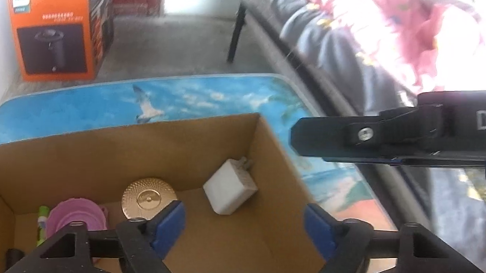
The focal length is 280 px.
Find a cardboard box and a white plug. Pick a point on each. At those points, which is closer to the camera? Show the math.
Cardboard box: pixel (62, 29), depth ≈ 90.9 cm
White plug: pixel (230, 185), depth ≈ 29.8 cm
Compare the depths: 29.8 < 90.9
Answer: white plug
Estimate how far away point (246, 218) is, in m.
0.316
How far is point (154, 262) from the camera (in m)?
0.072
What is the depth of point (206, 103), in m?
0.453
